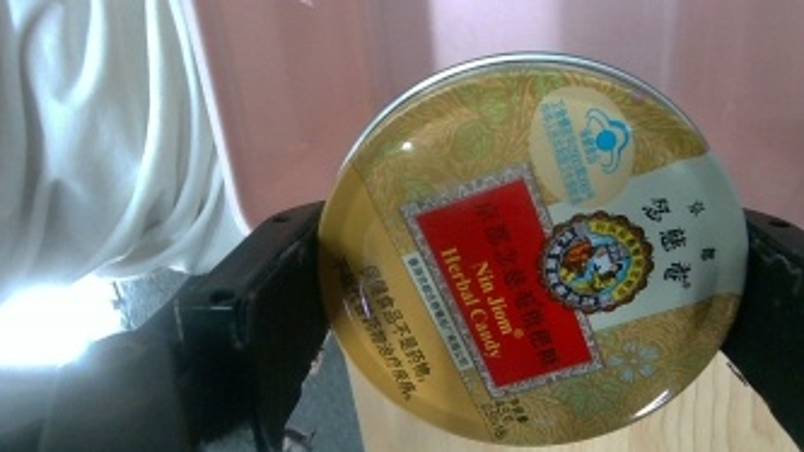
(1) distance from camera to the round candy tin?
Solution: 8.1 centimeters
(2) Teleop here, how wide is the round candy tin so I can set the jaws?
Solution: 6.6 centimeters
